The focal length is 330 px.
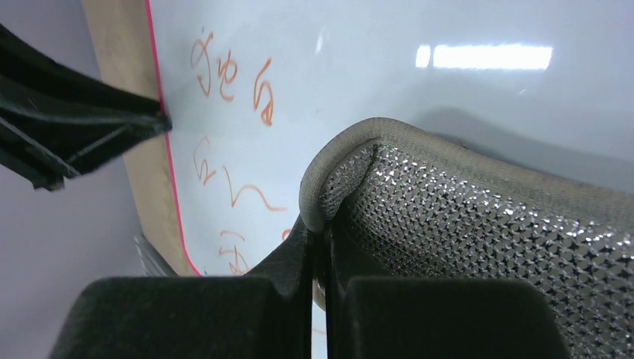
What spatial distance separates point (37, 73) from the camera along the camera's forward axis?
0.706ft

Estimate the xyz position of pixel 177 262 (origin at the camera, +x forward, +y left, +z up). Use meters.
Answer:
(0.421, 0.190, -0.102)

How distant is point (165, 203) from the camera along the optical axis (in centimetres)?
37.8

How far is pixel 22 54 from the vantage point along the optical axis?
20.6 centimetres

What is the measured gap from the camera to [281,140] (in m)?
0.175

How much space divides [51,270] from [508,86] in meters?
0.629

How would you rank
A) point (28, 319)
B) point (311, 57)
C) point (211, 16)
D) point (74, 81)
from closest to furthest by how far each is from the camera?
point (311, 57), point (211, 16), point (74, 81), point (28, 319)

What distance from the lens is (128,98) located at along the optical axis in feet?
0.853

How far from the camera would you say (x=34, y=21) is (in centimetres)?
38.4

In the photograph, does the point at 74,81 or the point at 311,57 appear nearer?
the point at 311,57

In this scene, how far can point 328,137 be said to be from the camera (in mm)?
149

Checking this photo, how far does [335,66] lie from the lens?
134 mm

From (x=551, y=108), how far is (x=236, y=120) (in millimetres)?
166

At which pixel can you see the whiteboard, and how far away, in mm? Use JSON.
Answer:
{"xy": [389, 82], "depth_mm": 118}

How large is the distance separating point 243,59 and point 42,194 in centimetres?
44.0

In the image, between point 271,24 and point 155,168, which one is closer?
point 271,24

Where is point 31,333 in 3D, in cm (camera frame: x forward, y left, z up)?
(49.5, 44.9, -23.0)

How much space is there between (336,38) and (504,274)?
102 mm
